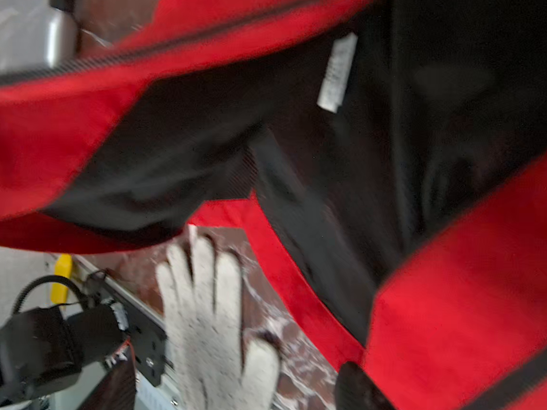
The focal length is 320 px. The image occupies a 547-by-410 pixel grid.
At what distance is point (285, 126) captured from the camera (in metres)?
0.212

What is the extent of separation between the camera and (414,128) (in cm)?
17.8

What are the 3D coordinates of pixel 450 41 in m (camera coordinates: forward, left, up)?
(0.164, -0.083, 0.074)

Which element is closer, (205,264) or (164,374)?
(205,264)

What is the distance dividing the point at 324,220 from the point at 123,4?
34.1 cm

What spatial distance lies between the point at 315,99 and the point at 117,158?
0.416ft

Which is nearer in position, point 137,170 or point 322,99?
point 137,170

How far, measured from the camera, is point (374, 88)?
0.623ft

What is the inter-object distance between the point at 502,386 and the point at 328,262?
98 millimetres

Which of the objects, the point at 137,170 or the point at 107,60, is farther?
the point at 137,170

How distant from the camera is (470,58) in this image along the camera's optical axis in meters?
0.162

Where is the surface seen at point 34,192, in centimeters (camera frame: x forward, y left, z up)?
(12.1, 9.9, 0.5)

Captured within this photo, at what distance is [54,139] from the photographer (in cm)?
11.8

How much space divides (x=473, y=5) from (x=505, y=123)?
0.053 meters

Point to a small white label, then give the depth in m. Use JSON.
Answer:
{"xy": [338, 69], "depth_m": 0.197}

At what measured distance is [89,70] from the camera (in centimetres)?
9.6

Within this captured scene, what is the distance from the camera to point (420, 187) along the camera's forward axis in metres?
0.181

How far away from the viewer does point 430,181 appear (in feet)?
0.587
